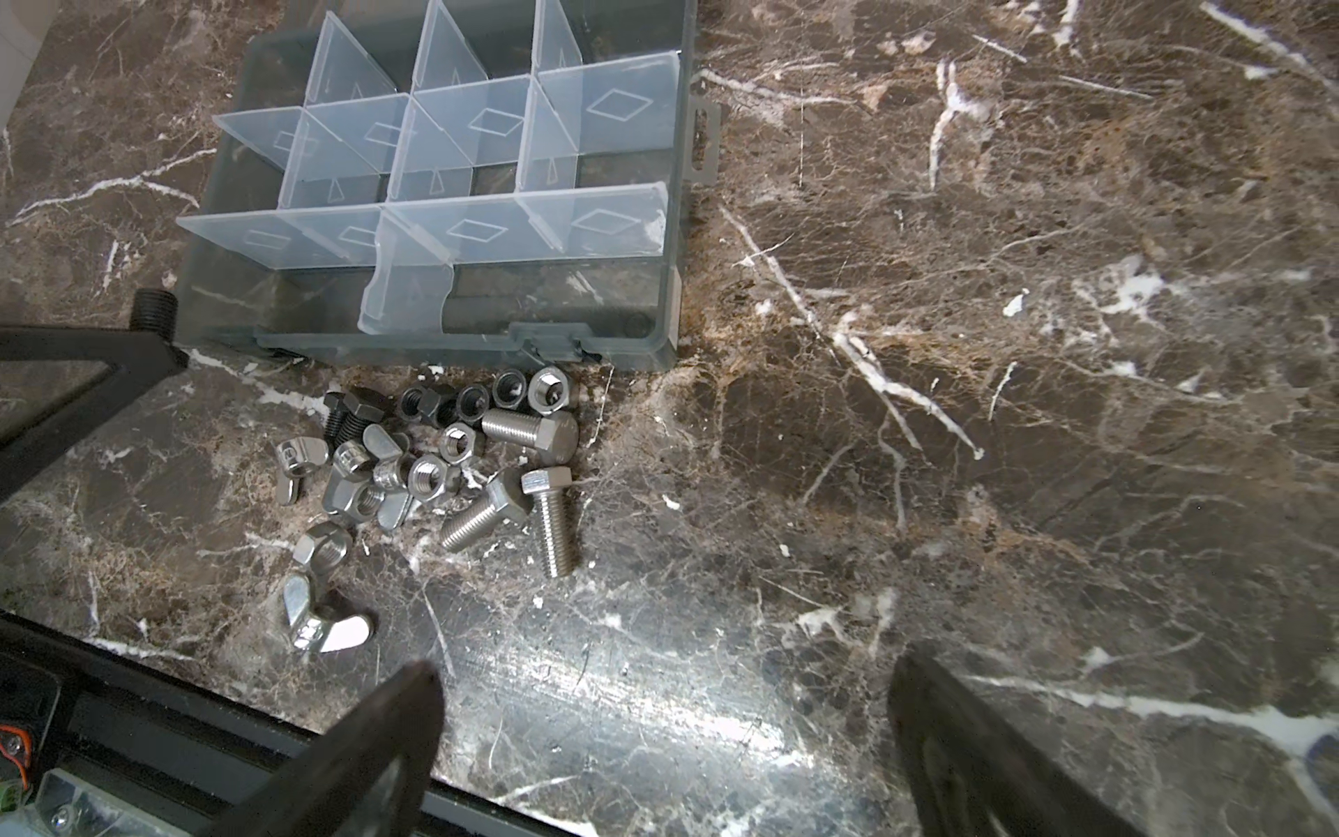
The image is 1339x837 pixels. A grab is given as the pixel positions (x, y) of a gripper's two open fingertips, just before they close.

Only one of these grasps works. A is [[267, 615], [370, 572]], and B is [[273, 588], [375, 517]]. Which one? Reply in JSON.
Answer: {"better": "A", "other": "blocked"}

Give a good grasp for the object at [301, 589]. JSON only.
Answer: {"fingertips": [[268, 621], [376, 557]]}

